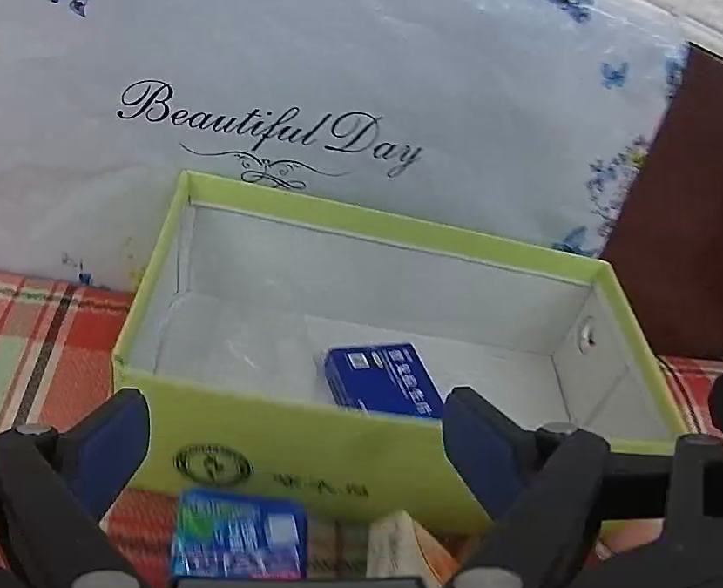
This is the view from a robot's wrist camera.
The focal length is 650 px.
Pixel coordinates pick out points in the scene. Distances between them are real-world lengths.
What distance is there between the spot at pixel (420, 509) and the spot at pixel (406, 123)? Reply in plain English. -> 207 millimetres
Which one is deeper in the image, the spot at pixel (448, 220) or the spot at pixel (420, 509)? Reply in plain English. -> The spot at pixel (448, 220), by depth.
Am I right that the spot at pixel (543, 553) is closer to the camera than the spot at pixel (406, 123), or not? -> Yes
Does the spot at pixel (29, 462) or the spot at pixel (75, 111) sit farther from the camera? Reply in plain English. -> The farther one is the spot at pixel (75, 111).
